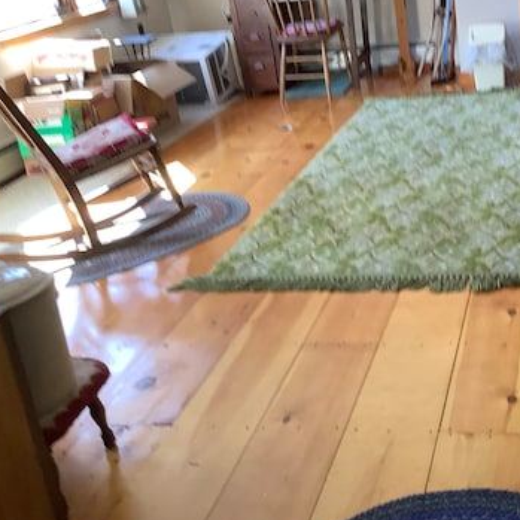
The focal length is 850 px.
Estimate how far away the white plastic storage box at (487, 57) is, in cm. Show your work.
Edges: (486, 23), (487, 91)
Real size ≈ 39.7 cm
Size in pixels = sqrt((487 - 486)^2 + (91 - 23)^2) = 68 px
Distance from the camera = focal length * real size / size in pixels = 850 * 39.7 / 68 = 496.2 cm
